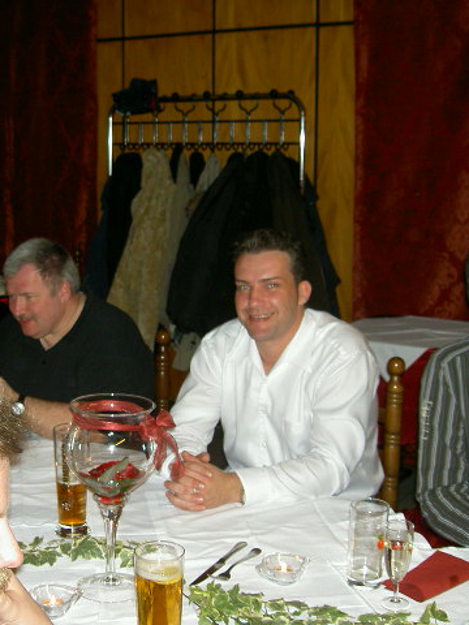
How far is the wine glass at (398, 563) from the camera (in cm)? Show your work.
Edges: (396, 517), (396, 610)
True size ≈ 15.4 cm
Size in the image = 610 - 517 = 93 px
Focal length ≈ 940 px
Depth = focal length · true size / size in the image = 940 · 15.4 / 93 = 155.7 cm
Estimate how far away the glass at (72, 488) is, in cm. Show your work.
Edges: (68, 423), (73, 538)
True size ≈ 22.7 cm
Size in the image = √((73 - 68)² + (538 - 423)²) = 115 px
Depth = focal length · true size / size in the image = 940 · 22.7 / 115 = 185.5 cm
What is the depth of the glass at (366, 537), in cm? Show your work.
Edges: (370, 498), (363, 586)
True size ≈ 15.4 cm
Size in the image = √((370 - 363)² + (586 - 498)²) = 88 px
Depth = focal length · true size / size in the image = 940 · 15.4 / 88 = 164.5 cm
